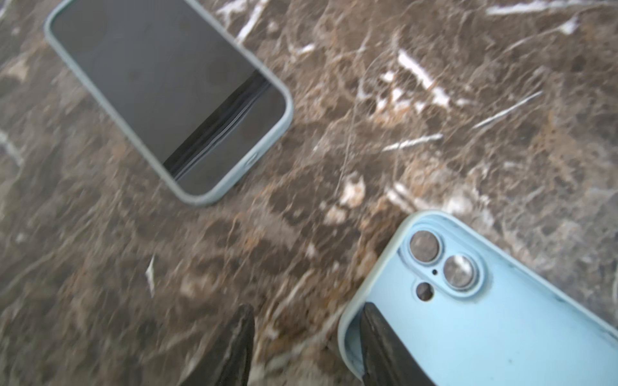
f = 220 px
Verify: TCP axis passes within 2 inches of the blue-edged phone @ (194, 99).
1. No
2. Yes
Answer: 1.
What's the planar correction from the current tool axis to the light blue phone case @ (505, 333)?
1. right 3.4 inches and down 0.2 inches
2. left 3.4 inches and down 0.2 inches
Answer: 1.
How far forward, along the gripper's axis, is the blue-edged phone @ (194, 99) from the tips of the jaws?
1. 4.4 inches
2. 2.5 inches
Answer: 2.
